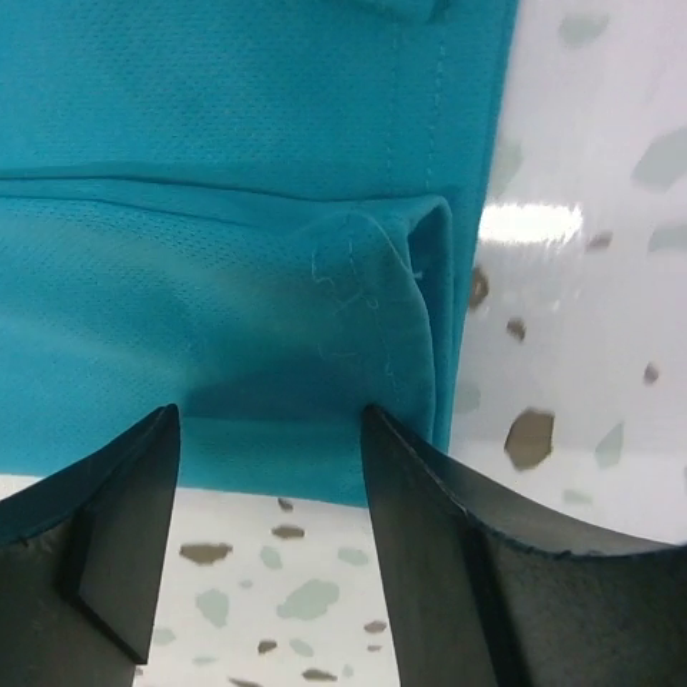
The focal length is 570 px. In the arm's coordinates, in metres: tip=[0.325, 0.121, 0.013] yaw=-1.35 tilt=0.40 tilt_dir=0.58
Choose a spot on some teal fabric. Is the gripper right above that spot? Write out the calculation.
Teal fabric: pixel (89, 213)
Spot straight below the gripper: (269, 419)
Offset right in the picture ≈ -0.040 m
Offset up in the picture ≈ 0.054 m
Picture right, in the arm's axes = (cos(yaw), sin(yaw)) = (cos(-1.35), sin(-1.35)) = (0.219, -0.976)
Picture up, in the arm's axes = (-sin(yaw), cos(yaw)) = (0.976, 0.219)
Move = offset right * picture right + offset up * picture up = -0.040 * (0.219, -0.976) + 0.054 * (0.976, 0.219) = (0.044, 0.051) m
Goal = tip + move = (0.325, 0.121) + (0.044, 0.051) = (0.369, 0.172) m
Distance to move = sqrt(0.044^2 + 0.051^2) = 0.067 m
Lined up (within 0.02 m)? 0.067 >= 0.02, so no
